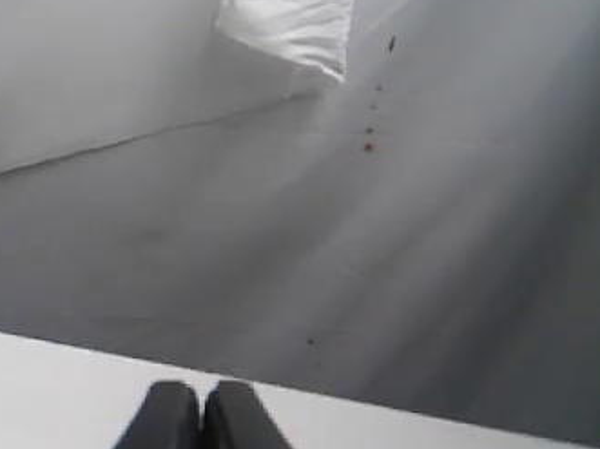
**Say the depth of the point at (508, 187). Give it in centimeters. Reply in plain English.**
The camera is separated from the point at (508, 187) by 108.8 cm.

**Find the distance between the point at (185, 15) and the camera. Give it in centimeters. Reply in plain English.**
Seen from the camera, the point at (185, 15) lies at a depth of 97.8 cm.

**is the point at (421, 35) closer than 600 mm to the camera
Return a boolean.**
false

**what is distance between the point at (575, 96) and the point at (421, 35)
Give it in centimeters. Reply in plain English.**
The 3D distance between the point at (575, 96) and the point at (421, 35) comes to 19.2 cm.

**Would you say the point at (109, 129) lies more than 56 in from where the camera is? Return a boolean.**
false

